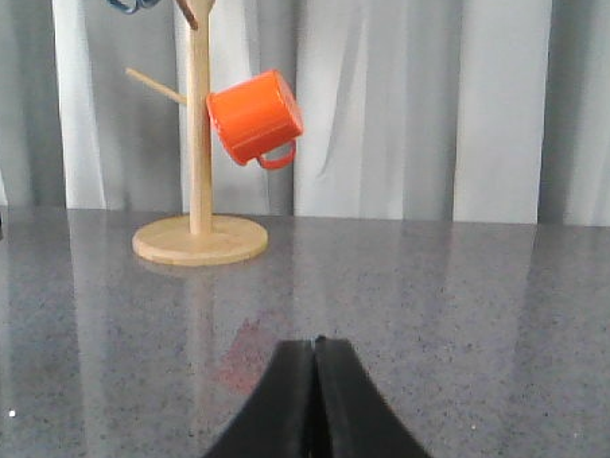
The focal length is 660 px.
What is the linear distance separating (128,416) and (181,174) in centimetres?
46.7

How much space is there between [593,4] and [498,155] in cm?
17.9

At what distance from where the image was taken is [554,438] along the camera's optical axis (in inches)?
14.14

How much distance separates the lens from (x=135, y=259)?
2.037ft

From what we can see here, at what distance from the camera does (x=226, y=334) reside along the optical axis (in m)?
0.474

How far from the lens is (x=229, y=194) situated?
30.91 inches

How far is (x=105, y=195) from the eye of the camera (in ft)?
2.586

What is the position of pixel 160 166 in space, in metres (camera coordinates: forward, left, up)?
(0.805, 0.174, 0.076)

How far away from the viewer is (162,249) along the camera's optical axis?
24.42 inches

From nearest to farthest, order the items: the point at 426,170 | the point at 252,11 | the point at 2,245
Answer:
1. the point at 2,245
2. the point at 252,11
3. the point at 426,170

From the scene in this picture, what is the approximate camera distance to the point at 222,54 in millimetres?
718

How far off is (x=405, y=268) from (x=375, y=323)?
4.99 inches

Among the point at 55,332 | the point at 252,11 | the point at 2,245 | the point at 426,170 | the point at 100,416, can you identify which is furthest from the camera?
the point at 426,170

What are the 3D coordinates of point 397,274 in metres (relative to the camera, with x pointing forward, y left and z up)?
(0.598, -0.084, -0.041)

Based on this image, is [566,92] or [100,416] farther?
[566,92]

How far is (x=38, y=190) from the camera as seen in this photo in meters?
0.817

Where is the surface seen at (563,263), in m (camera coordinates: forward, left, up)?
(0.633, -0.247, -0.033)

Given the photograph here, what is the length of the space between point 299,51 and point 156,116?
188 mm

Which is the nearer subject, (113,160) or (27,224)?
(27,224)

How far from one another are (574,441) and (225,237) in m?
0.388

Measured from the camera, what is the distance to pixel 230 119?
596 mm

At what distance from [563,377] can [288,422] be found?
383mm

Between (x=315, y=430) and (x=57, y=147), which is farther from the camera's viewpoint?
(x=57, y=147)
